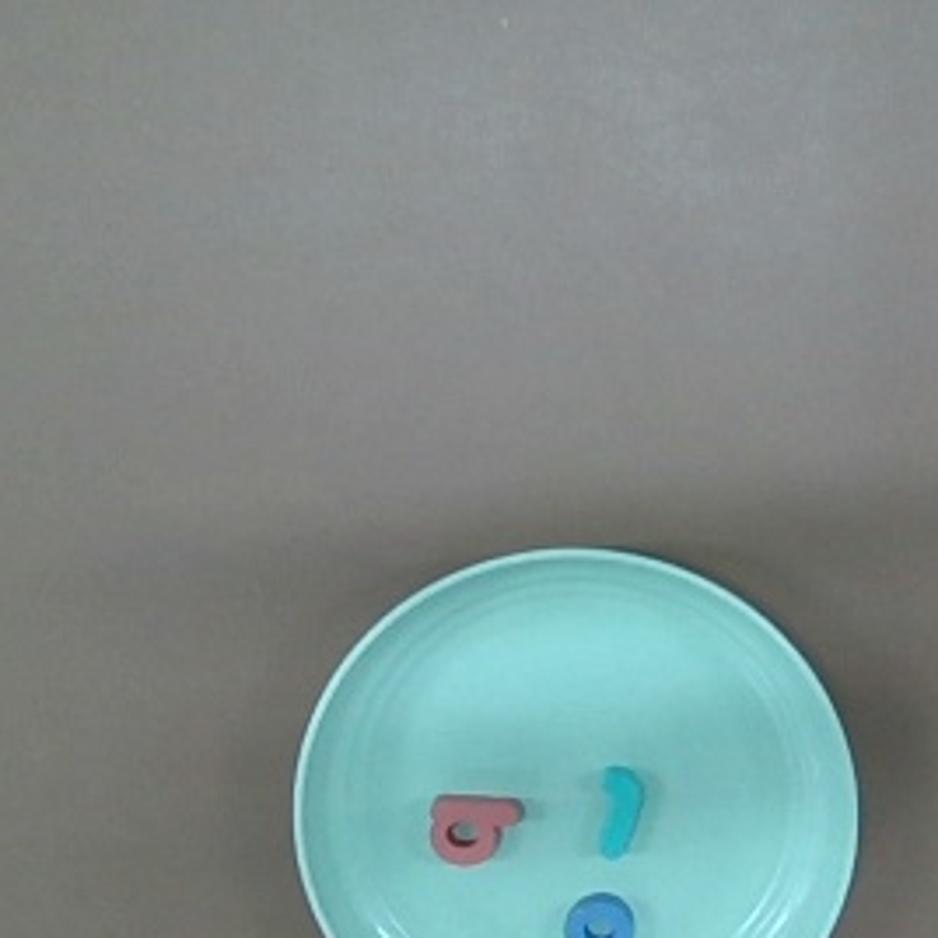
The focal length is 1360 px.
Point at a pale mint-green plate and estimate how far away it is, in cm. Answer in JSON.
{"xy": [537, 670], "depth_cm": 48.7}
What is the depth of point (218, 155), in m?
0.462
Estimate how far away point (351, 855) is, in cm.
48.9
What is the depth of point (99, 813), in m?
0.500
